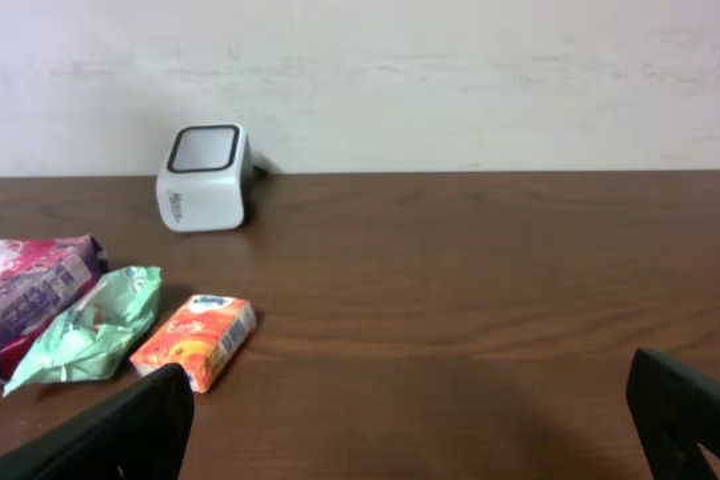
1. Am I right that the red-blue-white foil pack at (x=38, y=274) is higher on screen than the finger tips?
Yes.
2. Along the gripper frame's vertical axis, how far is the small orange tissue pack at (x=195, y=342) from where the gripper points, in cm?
It's 11.6 centimetres down in the gripper's frame.
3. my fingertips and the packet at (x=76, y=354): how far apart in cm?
I'd put it at 28.4 centimetres.
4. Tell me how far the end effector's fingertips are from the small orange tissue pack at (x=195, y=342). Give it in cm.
24.7 centimetres.
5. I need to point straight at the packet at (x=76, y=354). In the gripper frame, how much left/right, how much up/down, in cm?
The gripper should go 21.2 centimetres left and 11.4 centimetres down.
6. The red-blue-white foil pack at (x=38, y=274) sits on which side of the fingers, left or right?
Going by the photo, left.
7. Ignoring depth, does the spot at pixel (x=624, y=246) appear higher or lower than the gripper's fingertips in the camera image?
In the camera image, the spot at pixel (x=624, y=246) appears higher than the gripper's fingertips.
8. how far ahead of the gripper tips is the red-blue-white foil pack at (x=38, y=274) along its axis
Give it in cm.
I'd say 20.6 centimetres.
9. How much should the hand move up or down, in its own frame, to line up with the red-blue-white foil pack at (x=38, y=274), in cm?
Move the gripper 8.6 centimetres down.
